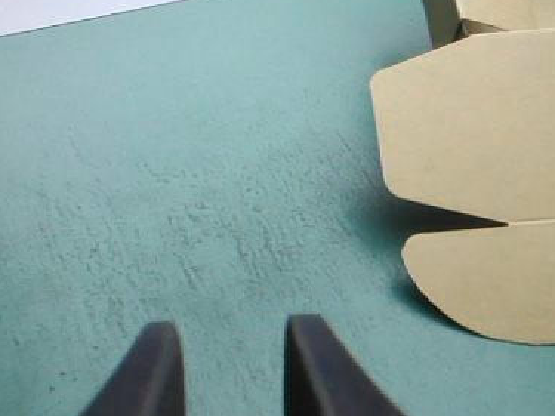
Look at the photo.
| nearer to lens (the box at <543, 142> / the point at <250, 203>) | The box at <543, 142> |
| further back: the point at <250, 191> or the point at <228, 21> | The point at <228, 21> |
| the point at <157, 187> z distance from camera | 66cm |
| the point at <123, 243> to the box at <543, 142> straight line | 34cm |
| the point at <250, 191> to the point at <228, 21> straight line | 28cm |
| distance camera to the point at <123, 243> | 61cm |
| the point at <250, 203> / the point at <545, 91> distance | 26cm |
